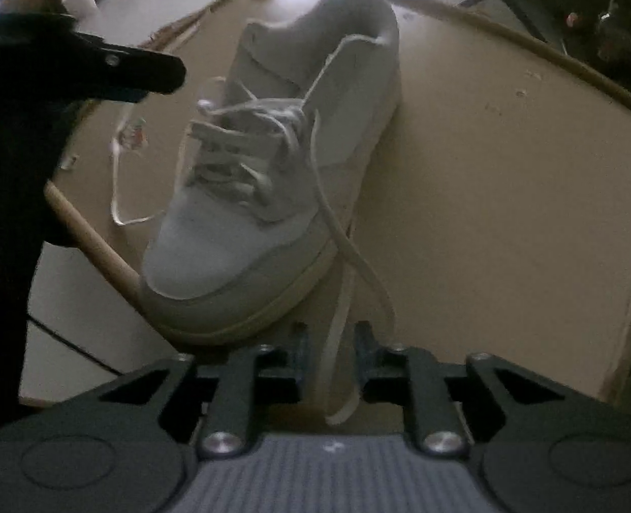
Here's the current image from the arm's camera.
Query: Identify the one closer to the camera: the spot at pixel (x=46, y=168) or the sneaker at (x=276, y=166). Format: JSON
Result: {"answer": "sneaker at (x=276, y=166)"}
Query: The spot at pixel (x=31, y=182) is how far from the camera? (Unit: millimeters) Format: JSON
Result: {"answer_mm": 242}
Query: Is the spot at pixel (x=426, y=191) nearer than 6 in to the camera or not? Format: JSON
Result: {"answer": false}
